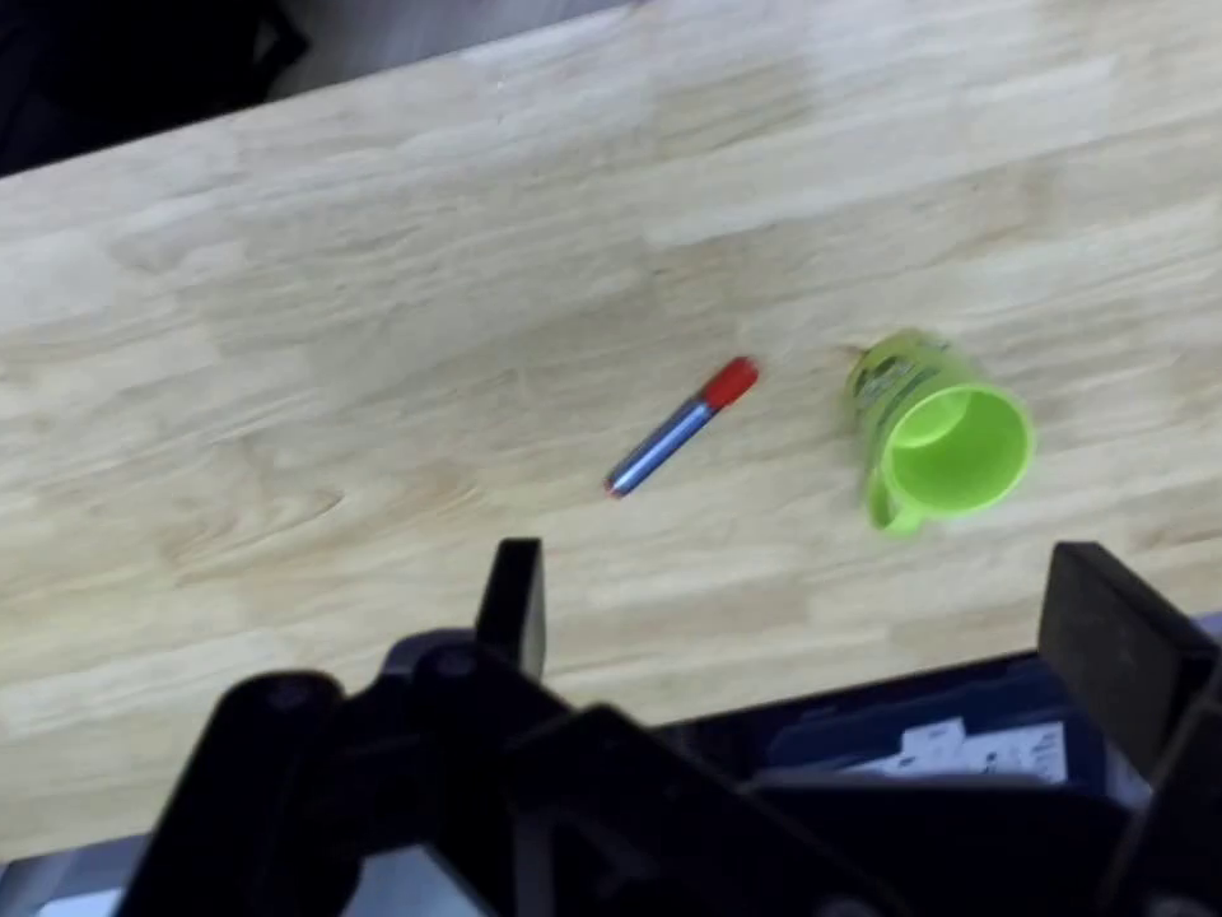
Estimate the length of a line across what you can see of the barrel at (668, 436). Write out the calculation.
Real size ≈ 9.3 cm
Edges: (608, 492), (707, 402)
Size in the image = √((707 − 608)² + (492 − 402)²) = 134 px
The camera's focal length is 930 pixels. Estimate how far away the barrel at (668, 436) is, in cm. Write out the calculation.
Distance = focal length × real size / size in the image = 930 × 9.3 / 134 = 64.5 cm
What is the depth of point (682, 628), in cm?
70.7
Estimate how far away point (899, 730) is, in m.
1.05
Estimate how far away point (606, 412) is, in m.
0.62
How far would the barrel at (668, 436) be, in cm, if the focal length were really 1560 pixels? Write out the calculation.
Distance = focal length × real size / size in the image = 1560 × 9.3 / 134 = 108.3 cm
